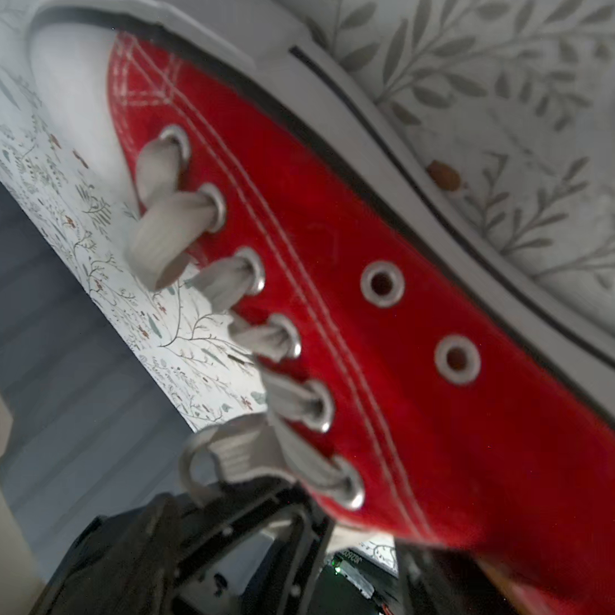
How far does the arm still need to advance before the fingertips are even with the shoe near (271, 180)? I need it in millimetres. ~19 mm
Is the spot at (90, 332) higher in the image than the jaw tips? yes
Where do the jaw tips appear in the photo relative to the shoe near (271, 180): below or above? below
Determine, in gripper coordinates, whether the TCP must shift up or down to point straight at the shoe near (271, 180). up
